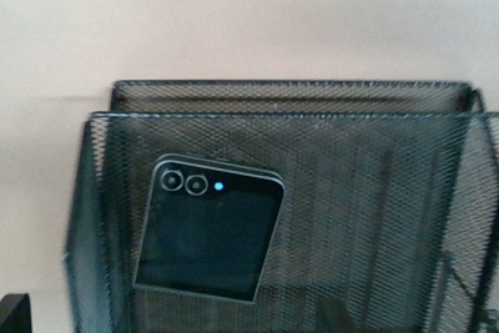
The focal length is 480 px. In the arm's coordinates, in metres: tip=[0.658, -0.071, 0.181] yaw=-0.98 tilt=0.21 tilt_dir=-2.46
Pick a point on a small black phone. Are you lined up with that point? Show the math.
Small black phone: pixel (207, 228)
Where the gripper would land: (184, 186)
Offset right in the picture ≈ 0.012 m
Offset up in the picture ≈ -0.026 m
Picture right, in the arm's axes = (cos(yaw), sin(yaw)) = (cos(-0.98), sin(-0.98)) = (0.557, -0.830)
Picture up, in the arm's axes = (-sin(yaw), cos(yaw)) = (0.830, 0.557)
Move = offset right × picture right + offset up × picture up = 0.012 × (0.557, -0.830) + (-0.026) × (0.830, 0.557) = (-0.015, -0.024) m
Target = tip + move = (0.658, -0.071) + (-0.015, -0.024) = (0.643, -0.095) m
Distance to move = √((-0.015)² + (-0.024)²) = 0.028 m
Lined up (within 0.02 m)? 0.028 ≥ 0.02, so no
